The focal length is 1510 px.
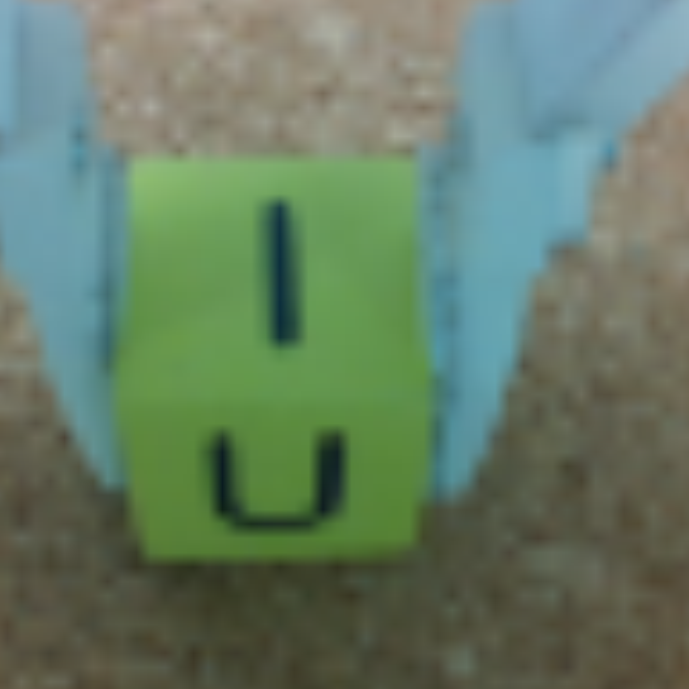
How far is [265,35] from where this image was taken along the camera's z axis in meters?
0.250

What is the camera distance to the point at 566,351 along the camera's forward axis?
8.83 inches

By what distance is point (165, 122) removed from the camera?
0.238m

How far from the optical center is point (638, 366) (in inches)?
8.79

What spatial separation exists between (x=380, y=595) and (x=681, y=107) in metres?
0.102

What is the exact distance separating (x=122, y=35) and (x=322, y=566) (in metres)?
0.099

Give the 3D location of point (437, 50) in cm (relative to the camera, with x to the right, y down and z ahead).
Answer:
(1.5, -4.8, 25.0)

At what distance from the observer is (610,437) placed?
216mm

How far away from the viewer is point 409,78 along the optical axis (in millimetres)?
246

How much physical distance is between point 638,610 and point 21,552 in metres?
0.083

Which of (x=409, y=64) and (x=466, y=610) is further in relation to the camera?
(x=409, y=64)

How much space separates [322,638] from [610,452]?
0.050 meters

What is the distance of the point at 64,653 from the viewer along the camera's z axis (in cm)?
19.4

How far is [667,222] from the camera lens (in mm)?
239

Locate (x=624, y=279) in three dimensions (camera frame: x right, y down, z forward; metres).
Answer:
(0.043, -0.010, 0.232)

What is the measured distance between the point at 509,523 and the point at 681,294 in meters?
0.049

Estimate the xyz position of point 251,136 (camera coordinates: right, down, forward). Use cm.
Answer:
(-1.5, -3.3, 23.7)

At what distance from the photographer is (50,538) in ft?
0.664
